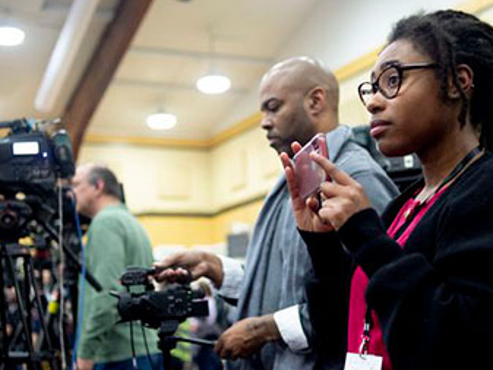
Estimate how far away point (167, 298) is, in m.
1.634
